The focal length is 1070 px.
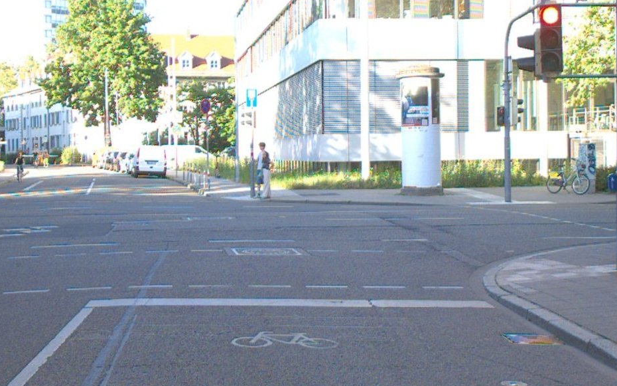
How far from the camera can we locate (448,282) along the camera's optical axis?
1327 centimetres

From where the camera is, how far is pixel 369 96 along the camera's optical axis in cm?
4320

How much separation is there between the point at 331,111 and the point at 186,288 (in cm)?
3514

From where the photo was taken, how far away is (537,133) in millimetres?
48311

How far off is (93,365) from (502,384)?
2955 mm

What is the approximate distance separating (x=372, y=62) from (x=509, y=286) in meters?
35.1

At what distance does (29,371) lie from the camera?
775 centimetres

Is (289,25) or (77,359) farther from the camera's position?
(289,25)

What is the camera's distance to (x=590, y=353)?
8902mm

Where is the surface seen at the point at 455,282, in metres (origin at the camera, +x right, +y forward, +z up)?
(1.81, 13.27, -1.04)

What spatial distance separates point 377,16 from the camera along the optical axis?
5192 centimetres

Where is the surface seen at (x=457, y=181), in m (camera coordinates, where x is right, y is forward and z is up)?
(5.61, 40.50, 0.41)

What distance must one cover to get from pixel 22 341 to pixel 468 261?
26.3 feet

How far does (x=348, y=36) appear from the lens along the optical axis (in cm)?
4697

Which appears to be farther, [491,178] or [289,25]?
[289,25]

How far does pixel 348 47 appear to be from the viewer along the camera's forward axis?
46920mm

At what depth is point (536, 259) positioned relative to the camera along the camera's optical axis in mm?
15537

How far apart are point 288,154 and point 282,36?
25.1 ft

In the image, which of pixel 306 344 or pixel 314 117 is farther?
pixel 314 117

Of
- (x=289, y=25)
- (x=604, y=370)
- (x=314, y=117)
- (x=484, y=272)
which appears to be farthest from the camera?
(x=289, y=25)

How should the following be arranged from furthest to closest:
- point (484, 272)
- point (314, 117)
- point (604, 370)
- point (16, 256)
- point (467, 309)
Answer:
point (314, 117)
point (16, 256)
point (484, 272)
point (467, 309)
point (604, 370)

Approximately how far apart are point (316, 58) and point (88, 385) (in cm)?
4114

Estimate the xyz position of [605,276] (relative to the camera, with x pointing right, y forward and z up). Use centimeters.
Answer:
(354, 1287, -94)
